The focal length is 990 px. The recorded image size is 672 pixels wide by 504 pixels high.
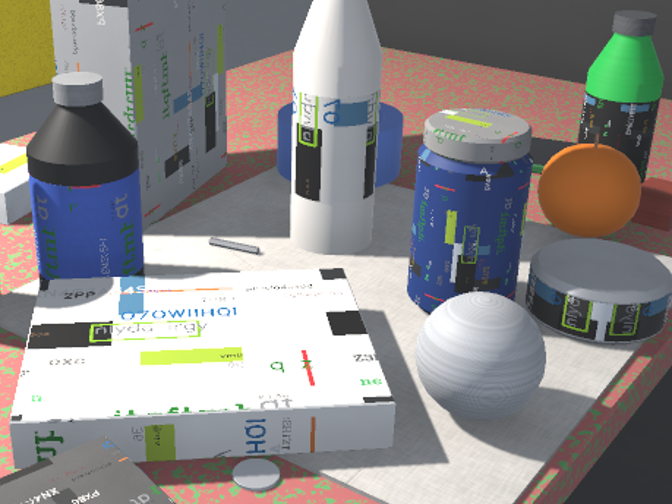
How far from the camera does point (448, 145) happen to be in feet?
1.896

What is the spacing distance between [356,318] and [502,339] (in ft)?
0.329

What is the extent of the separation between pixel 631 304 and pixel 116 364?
299 millimetres

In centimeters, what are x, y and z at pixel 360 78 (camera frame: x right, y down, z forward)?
(1.6, -11.4, 65.4)

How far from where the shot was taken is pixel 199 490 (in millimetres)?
471

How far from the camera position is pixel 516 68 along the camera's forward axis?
1175 mm

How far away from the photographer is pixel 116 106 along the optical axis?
0.684 metres

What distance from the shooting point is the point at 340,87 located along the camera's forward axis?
2.140 feet

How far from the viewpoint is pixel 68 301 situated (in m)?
0.570

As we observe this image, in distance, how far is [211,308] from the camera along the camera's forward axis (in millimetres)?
569

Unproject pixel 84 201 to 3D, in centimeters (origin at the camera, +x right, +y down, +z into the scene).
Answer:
(-15.2, -3.1, 58.9)

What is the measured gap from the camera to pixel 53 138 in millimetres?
584

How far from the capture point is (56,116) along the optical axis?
58.8 centimetres

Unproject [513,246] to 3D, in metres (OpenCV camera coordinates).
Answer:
(0.106, -0.003, 0.607)
